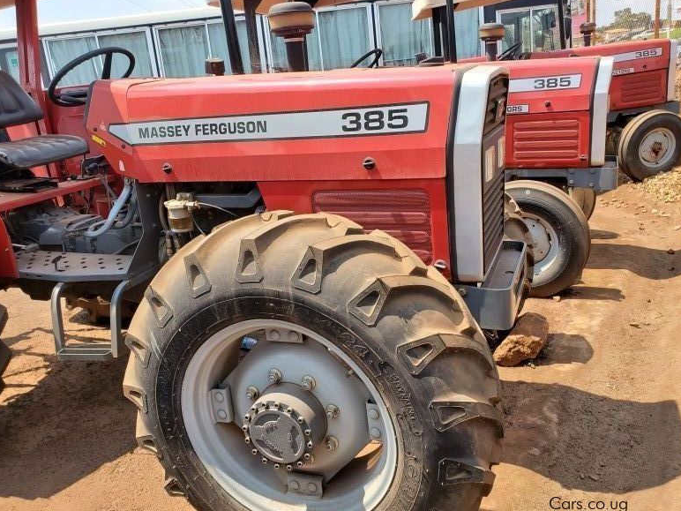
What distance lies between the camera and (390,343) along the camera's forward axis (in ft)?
6.07

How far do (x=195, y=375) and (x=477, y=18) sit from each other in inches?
431

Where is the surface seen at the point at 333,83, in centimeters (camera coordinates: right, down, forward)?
(-2, -64, 235)

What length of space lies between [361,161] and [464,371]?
0.89 meters

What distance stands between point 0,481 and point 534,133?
4.43 metres

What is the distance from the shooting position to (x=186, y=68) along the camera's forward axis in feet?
39.9

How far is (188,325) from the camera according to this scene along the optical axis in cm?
206

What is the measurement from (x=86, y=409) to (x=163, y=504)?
103 centimetres

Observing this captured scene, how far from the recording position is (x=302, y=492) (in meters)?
2.19

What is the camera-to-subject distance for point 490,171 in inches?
98.6

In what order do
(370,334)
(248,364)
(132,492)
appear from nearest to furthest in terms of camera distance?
1. (370,334)
2. (248,364)
3. (132,492)

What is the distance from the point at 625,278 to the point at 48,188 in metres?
4.20

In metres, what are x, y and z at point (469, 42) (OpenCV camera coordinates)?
(2.41, -3.97, 11.79)

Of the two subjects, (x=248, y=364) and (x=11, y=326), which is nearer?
(x=248, y=364)

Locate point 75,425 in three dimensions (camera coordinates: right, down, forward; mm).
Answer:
(-1362, 875, 3244)

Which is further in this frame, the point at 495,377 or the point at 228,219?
the point at 228,219

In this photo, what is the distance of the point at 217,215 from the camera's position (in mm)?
2807

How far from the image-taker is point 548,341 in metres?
3.94

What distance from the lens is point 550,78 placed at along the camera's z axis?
200 inches

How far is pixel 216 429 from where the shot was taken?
2271 mm

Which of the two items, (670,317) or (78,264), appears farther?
(670,317)

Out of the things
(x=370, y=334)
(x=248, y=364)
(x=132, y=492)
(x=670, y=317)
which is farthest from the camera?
(x=670, y=317)

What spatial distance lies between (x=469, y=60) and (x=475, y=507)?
19.9 feet
